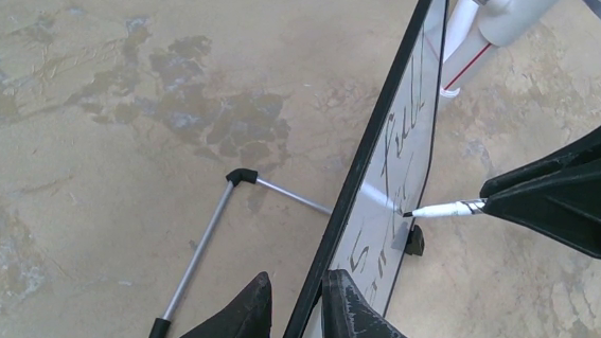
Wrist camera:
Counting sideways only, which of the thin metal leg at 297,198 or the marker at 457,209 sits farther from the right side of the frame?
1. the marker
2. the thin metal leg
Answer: 2. the thin metal leg
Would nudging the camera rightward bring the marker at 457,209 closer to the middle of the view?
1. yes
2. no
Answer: 1. yes
